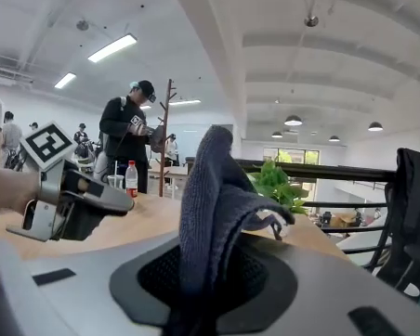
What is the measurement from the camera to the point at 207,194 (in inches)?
3.21

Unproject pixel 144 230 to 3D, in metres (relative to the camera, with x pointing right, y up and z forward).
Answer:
(-0.224, -0.219, 0.437)

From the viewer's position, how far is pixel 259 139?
21.058 ft

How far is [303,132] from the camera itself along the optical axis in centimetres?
561.6

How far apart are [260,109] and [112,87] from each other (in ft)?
18.870

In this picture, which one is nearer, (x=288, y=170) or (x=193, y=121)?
(x=288, y=170)

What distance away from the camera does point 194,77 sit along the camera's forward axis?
3835mm

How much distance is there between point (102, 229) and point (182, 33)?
348.9 cm

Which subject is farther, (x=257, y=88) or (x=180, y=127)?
(x=180, y=127)

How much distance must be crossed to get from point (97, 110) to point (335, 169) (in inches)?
246.34

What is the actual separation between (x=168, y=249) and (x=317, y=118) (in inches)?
278.43

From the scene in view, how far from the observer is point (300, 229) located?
1.655 feet

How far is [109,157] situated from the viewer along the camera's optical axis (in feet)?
3.407

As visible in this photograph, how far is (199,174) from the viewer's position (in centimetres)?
8.4

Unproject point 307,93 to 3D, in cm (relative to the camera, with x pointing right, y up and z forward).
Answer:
(320.8, 239.3, 373.0)

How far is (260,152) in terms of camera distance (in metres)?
6.346

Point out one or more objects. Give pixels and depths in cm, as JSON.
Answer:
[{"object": "cloth", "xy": [206, 195], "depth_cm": 8.1}]
